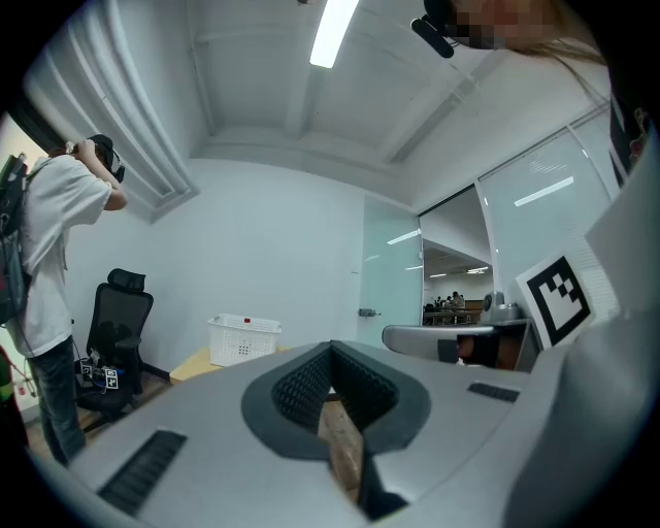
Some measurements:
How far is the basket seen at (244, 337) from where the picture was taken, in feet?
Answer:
2.1
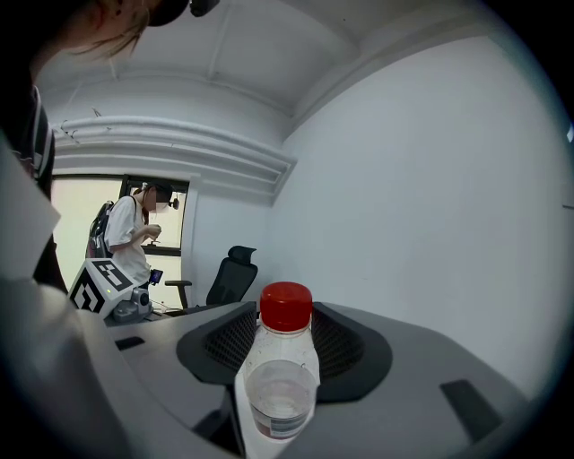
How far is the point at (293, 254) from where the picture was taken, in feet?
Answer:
4.2
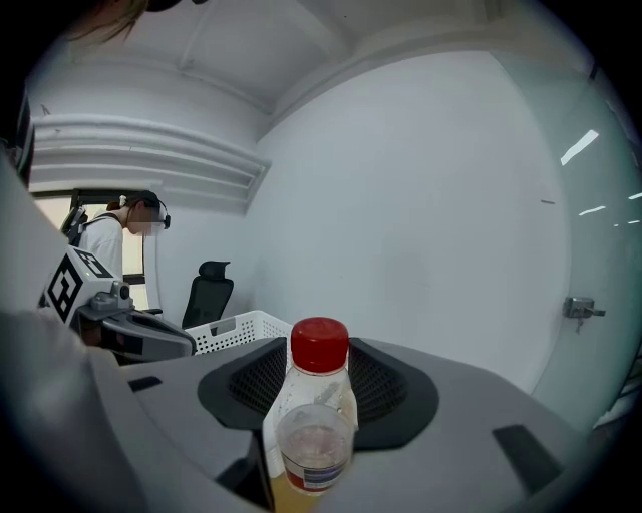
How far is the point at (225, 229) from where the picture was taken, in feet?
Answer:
4.9
